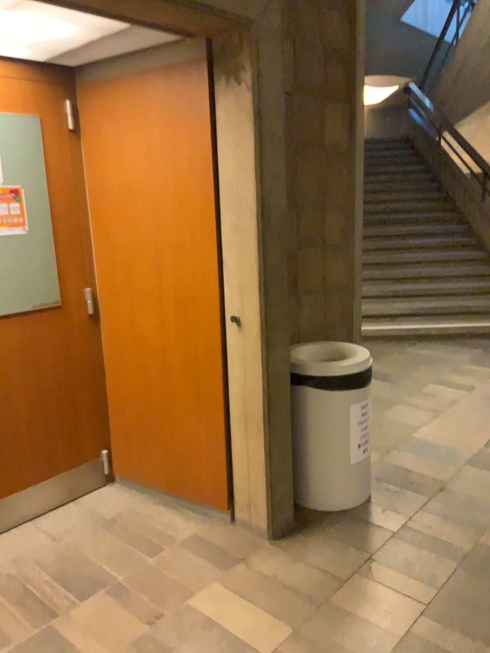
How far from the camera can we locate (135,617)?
1995 millimetres

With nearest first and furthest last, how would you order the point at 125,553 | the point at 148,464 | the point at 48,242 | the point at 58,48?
1. the point at 58,48
2. the point at 125,553
3. the point at 48,242
4. the point at 148,464

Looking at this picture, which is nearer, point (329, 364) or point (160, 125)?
point (160, 125)

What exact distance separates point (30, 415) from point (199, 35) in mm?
1824

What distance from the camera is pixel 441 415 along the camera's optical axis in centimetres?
369

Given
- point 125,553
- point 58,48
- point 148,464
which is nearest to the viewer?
point 58,48

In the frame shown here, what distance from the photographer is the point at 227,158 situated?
222 centimetres

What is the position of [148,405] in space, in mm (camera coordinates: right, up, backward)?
(-475, -427, -2703)

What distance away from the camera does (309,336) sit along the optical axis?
10.3 ft

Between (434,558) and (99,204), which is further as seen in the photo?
(99,204)

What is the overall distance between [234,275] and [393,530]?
135cm

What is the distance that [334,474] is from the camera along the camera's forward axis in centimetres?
260

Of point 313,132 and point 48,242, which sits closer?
point 48,242

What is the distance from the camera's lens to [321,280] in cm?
311

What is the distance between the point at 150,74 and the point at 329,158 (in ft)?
3.64

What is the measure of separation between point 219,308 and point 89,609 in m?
1.27

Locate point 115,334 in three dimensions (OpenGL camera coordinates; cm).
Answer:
(-65, -7, -274)

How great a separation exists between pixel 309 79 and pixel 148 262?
4.10ft

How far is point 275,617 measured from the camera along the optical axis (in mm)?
1969

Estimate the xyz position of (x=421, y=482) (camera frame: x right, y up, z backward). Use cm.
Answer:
(93, -85, -285)

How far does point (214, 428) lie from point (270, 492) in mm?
376

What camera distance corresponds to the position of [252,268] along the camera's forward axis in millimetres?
2188

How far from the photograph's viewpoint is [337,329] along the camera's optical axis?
3250 mm
